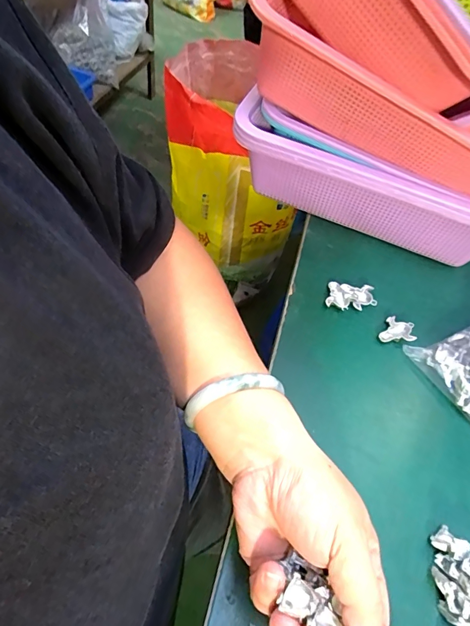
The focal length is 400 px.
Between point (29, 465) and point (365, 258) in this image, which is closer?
point (29, 465)

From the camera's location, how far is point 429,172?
357 millimetres

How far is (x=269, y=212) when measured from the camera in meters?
0.922

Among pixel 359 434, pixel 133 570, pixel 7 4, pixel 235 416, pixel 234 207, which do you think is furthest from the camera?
pixel 234 207

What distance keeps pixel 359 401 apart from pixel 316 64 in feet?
0.898

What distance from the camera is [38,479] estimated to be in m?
0.136

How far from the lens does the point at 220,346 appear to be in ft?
0.855

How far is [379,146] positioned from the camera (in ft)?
1.187

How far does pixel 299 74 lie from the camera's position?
0.338m

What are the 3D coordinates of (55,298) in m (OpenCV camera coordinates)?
(-0.069, -0.006, 0.152)

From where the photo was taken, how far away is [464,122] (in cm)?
31.5

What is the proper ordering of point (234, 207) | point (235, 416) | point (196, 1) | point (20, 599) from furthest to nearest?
point (196, 1) > point (234, 207) > point (235, 416) > point (20, 599)

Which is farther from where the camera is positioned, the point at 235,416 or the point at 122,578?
the point at 235,416

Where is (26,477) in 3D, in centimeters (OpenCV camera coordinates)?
(-7.1, 5.6, 13.5)

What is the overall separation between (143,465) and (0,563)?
0.060 meters

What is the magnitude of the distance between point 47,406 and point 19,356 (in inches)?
0.82

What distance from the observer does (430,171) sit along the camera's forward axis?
0.355 metres

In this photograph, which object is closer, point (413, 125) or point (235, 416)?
point (235, 416)

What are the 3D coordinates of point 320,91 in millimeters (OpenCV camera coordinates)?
(74, -190, 342)

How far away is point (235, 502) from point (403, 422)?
16.8 centimetres

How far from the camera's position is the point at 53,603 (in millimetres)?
142

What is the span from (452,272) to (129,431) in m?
0.391

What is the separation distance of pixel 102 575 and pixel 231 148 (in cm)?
78.8
